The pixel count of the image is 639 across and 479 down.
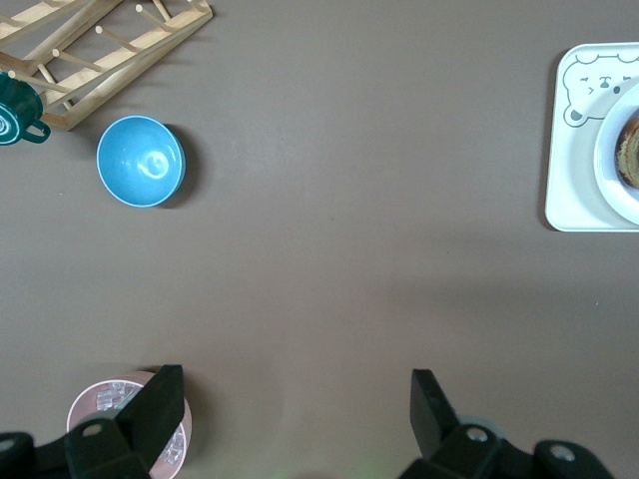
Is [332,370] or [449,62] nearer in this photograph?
[449,62]

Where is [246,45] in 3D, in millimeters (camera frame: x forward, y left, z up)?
(586, 116, 302)

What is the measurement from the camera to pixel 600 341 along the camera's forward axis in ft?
2.003

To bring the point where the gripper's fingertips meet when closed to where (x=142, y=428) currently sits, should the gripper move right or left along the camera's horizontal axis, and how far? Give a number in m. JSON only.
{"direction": "left", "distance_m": 0.045}

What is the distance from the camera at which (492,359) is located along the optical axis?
24.75 inches

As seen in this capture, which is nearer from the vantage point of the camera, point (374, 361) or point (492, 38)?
point (492, 38)

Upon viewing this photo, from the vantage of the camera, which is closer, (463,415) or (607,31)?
(607,31)

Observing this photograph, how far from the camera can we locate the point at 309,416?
67.1cm

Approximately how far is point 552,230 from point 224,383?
0.595 metres

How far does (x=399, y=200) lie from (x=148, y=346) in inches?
19.65

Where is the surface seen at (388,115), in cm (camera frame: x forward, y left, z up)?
(58.4, -10.0, 19.5)

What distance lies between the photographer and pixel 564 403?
63.0cm

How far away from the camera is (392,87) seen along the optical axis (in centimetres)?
57.8

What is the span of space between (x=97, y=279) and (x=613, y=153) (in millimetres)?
844

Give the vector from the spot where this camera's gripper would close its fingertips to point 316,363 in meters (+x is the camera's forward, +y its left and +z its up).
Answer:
(0.491, 0.001, -0.141)

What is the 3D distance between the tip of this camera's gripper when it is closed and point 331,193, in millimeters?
468

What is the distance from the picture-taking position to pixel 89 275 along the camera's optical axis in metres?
0.665

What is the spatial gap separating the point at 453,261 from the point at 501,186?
0.136m

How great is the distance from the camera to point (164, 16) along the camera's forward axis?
580 mm

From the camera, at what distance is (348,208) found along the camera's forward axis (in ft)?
2.004

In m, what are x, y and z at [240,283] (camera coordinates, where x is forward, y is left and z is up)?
(0.644, 0.137, -0.066)

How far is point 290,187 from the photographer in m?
0.613

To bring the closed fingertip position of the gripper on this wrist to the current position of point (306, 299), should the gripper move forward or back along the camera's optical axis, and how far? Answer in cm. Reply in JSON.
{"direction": "forward", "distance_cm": 47.5}

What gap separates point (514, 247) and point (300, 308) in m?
0.354

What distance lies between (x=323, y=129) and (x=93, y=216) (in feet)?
1.355
